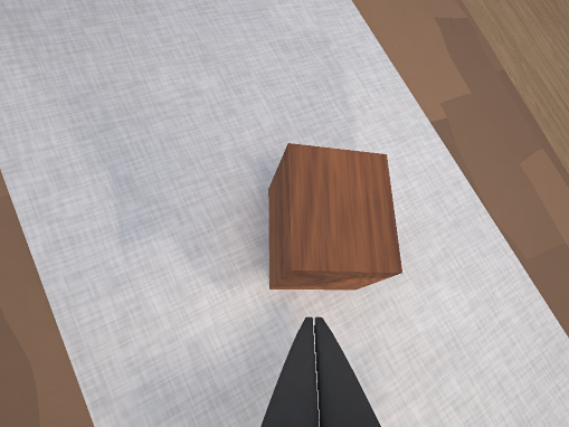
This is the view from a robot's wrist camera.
- camera range to the block at (x=331, y=220) (cm): 14.6
- extra depth of pixel (x=508, y=1) over pixel (x=62, y=155) (cm): 126.3
- viewer distance to pixel (x=20, y=344) (cm): 14.7
- sensor-to-pixel (x=293, y=17) distance (cm): 25.3
- distant one of pixel (x=41, y=209), pixel (x=550, y=66): pixel (x=550, y=66)
